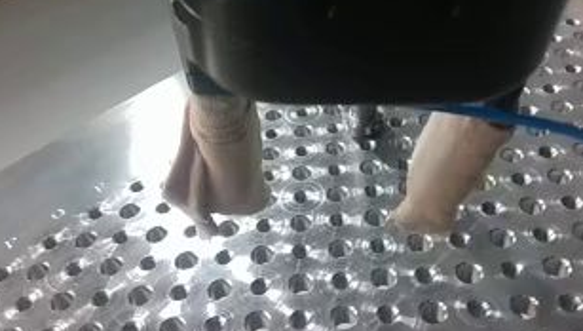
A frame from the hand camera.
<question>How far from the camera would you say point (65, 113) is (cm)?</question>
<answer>Maybe 161.4 centimetres.</answer>
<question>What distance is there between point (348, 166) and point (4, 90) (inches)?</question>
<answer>~69.4 inches</answer>
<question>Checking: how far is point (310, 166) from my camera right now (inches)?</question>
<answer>It's 9.6 inches away.</answer>
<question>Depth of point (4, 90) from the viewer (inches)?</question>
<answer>Point (4, 90) sits about 69.0 inches away.</answer>
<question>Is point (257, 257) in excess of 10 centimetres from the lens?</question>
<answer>Yes</answer>
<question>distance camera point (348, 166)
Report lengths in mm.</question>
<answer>I'd say 240 millimetres.</answer>
